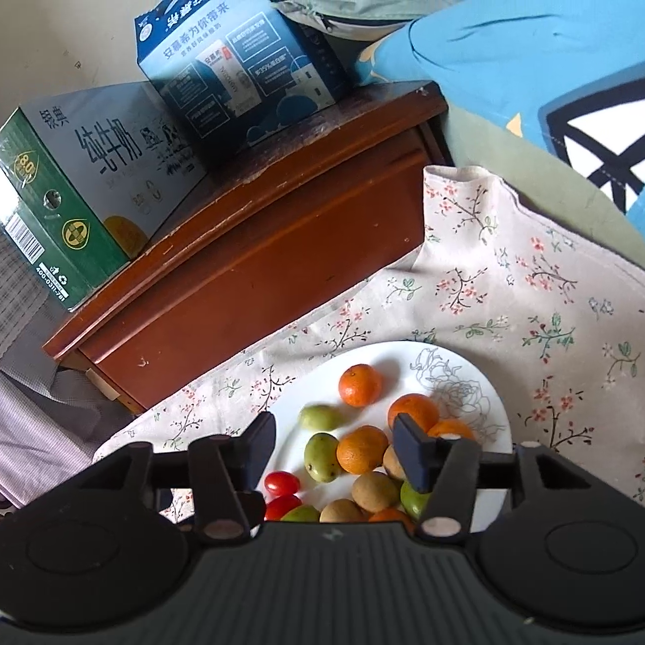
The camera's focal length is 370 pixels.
Question: Exceeds 6 centimeters in width: the small orange @ [360, 381]?
Answer: no

Question: Work out whether the white plate @ [431, 370] or the blue carton @ [238, 72] is the more distant one.
Answer: the blue carton

Question: How far are the green fruit @ [321, 464] and the white plate @ [431, 370] from each other (centimetres)?
Answer: around 10.5 centimeters

